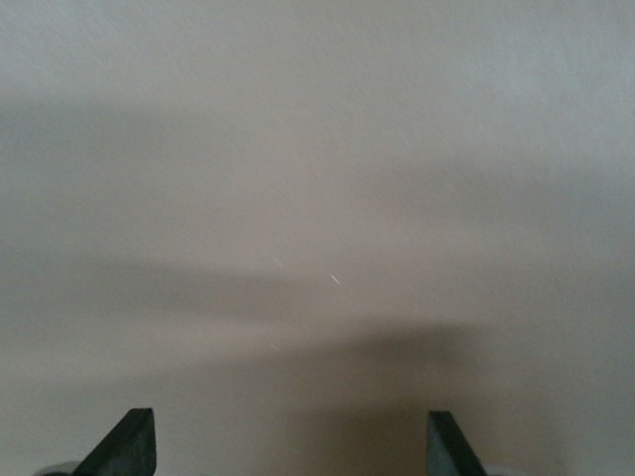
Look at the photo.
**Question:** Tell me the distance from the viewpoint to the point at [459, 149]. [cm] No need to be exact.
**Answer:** 25 cm

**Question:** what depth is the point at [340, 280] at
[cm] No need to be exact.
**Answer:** 27 cm

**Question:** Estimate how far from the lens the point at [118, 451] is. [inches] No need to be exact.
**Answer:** 5 in

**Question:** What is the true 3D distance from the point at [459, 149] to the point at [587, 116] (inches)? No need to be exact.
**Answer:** 3 in

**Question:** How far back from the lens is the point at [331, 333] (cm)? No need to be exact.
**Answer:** 28 cm

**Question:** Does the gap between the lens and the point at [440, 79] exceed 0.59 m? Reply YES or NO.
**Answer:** NO

